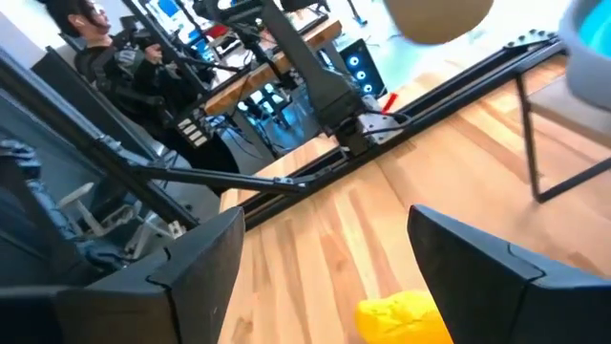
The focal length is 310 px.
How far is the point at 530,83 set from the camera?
19.70 inches

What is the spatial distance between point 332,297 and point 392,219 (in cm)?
14.1

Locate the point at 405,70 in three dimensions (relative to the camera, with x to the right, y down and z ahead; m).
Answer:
(0.805, -0.787, 2.457)

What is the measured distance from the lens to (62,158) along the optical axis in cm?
267.7

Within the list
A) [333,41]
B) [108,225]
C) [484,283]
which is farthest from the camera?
[108,225]

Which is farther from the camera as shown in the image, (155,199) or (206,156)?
(206,156)

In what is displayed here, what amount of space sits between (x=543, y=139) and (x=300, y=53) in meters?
0.375

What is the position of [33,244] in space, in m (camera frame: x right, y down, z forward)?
(-1.754, 0.483, 2.011)

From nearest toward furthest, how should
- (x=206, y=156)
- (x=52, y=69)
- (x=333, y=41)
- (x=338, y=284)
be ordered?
(x=338, y=284)
(x=333, y=41)
(x=206, y=156)
(x=52, y=69)

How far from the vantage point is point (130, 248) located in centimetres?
234.1

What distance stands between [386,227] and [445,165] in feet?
0.440

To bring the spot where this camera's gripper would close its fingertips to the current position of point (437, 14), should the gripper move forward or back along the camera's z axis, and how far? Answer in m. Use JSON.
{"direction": "forward", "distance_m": 0.032}

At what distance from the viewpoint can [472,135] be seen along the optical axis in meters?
0.490

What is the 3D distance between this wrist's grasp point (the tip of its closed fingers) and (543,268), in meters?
0.060

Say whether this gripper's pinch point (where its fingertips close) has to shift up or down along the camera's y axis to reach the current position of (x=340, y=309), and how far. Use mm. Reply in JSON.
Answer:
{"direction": "down", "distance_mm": 161}

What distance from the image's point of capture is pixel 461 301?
0.258ft

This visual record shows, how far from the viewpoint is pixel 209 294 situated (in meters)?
0.078

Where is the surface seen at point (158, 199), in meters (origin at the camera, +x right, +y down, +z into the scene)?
(-0.257, 0.052, 0.551)

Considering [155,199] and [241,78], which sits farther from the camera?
[241,78]

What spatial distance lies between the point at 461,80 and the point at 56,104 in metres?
0.663

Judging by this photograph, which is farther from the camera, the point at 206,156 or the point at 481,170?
the point at 206,156

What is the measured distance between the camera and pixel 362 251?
0.447 m

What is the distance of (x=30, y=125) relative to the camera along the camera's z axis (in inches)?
103.85

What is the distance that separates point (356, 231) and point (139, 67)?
65.81 inches

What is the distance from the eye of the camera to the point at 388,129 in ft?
1.868

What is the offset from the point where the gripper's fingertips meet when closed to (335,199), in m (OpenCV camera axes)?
(0.047, 0.033, 0.449)

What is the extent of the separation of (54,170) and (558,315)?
326.0 cm
